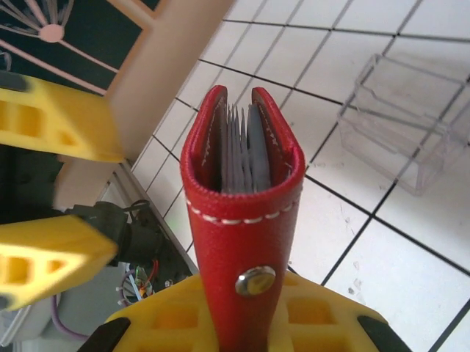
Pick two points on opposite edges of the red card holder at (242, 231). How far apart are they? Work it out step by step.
Real span ≈ 1.8 cm
Edge pixels: (189, 218), (296, 218)
Span in the image = 296 − 189 = 107 px
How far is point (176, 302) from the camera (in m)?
0.069
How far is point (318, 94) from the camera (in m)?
0.392
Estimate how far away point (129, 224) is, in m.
0.466
